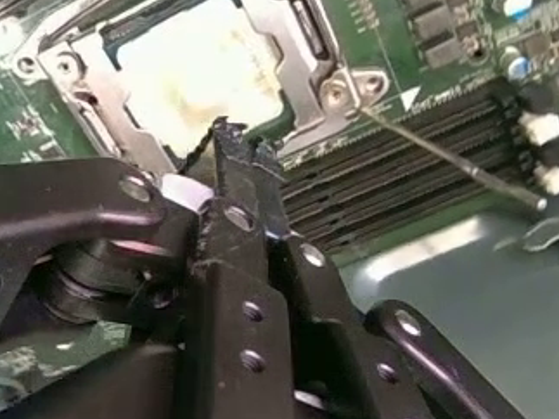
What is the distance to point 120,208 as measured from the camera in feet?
0.337

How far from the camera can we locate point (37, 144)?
22.0 cm

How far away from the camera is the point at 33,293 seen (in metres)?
0.103

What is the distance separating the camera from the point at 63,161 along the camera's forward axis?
10.4 centimetres

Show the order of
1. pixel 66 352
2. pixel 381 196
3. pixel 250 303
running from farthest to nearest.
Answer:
pixel 66 352
pixel 381 196
pixel 250 303

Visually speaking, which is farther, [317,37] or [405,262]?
[405,262]

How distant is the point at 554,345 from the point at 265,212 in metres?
0.112

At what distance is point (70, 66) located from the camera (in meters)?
0.202

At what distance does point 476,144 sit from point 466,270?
4.2 cm

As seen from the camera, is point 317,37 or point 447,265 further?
point 447,265

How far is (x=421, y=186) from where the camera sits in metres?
0.243

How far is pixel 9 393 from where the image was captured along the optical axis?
0.273 meters

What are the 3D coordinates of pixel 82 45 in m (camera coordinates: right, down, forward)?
(-0.059, -0.049, 0.199)

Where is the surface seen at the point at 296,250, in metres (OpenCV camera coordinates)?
(0.003, 0.007, 0.127)

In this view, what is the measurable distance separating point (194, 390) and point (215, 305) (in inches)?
0.64

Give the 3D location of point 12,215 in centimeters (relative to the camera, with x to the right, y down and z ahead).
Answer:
(-3.5, 0.1, 8.7)

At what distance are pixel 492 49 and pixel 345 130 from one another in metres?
0.050

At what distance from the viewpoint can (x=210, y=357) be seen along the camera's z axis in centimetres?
7.9

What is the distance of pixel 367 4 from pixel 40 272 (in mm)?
141

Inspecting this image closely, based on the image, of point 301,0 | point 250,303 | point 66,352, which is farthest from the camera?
point 66,352

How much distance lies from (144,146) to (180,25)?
4.2 centimetres

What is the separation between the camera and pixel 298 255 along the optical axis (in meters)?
0.125

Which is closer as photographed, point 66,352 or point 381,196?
point 381,196
